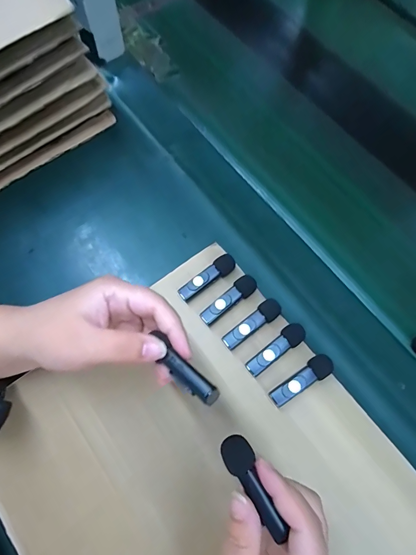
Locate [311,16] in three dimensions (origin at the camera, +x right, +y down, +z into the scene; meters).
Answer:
(0.191, -0.481, 0.631)

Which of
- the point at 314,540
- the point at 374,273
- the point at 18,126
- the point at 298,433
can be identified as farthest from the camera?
the point at 374,273

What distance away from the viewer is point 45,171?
0.405m

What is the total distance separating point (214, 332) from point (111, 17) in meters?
0.397

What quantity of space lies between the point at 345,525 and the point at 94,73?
494 mm

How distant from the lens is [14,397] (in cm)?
31.2

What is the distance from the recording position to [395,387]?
32.0cm

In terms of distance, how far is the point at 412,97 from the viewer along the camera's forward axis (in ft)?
2.188

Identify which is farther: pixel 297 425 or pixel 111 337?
pixel 297 425

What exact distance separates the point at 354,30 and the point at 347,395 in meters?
0.662

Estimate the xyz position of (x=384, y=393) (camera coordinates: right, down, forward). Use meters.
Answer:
(0.165, 0.109, 0.319)

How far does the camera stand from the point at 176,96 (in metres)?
0.451

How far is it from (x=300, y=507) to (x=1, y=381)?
0.814ft

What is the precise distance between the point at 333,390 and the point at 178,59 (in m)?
0.474

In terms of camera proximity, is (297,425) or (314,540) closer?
(314,540)

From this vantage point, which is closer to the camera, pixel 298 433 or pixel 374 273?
pixel 298 433

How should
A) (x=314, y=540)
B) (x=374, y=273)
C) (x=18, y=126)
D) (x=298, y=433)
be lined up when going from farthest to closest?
(x=374, y=273) > (x=18, y=126) > (x=298, y=433) > (x=314, y=540)

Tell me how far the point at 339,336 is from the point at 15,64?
15.56 inches

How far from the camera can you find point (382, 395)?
319 mm

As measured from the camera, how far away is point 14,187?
0.401 metres

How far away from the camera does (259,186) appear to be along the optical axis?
1.344ft

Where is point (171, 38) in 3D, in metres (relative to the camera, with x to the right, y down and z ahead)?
(-0.053, -0.346, 0.495)

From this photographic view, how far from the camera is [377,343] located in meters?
0.325
